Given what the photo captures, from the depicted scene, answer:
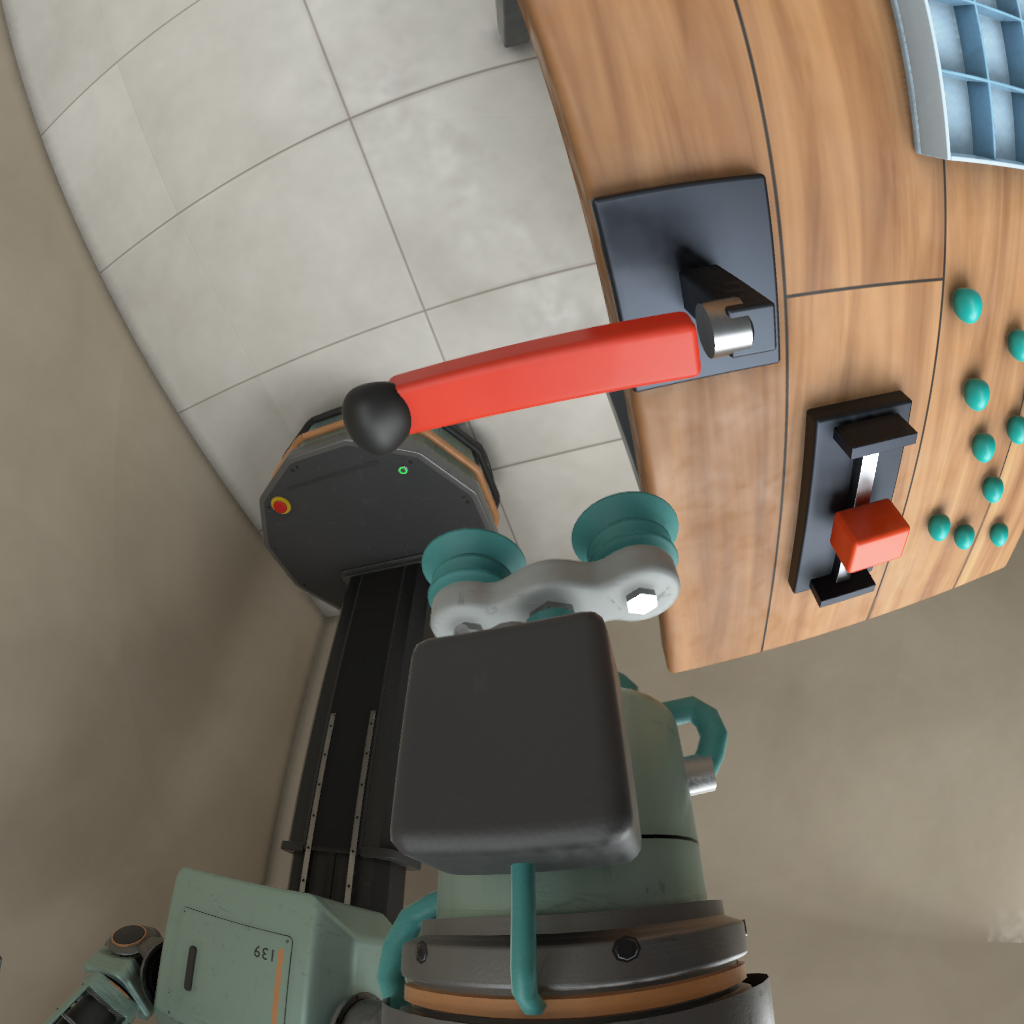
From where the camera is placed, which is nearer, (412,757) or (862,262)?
(412,757)

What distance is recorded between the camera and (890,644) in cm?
100.9

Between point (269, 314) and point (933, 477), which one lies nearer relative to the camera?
point (933, 477)

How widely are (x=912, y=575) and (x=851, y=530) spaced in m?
0.23

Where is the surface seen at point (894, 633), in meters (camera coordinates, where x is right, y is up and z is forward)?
(0.987, -0.314, 1.024)

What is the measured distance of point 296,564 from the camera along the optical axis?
1.16 metres

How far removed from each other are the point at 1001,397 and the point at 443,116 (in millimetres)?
979

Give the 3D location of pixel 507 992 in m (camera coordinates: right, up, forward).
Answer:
(-0.001, -0.066, 0.048)

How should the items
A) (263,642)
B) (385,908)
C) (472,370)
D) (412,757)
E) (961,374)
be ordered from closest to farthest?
(412,757) < (472,370) < (961,374) < (385,908) < (263,642)

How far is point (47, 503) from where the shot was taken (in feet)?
2.35

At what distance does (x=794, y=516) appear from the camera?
1.237ft

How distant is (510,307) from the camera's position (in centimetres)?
102.4

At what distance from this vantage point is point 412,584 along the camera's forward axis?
108.0 cm

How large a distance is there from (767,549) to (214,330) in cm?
121.3

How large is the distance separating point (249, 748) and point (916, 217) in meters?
1.57

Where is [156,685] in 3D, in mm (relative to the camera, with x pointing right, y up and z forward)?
(-803, -392, 903)

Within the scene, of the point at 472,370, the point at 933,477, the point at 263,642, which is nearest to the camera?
the point at 472,370

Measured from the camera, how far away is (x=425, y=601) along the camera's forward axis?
105.9cm

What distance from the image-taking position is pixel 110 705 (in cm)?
76.1

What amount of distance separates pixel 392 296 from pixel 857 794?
4.840 feet

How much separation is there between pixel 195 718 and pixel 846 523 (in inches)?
51.45

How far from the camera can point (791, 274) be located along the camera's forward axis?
252mm

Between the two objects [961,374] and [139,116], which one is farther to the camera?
[139,116]
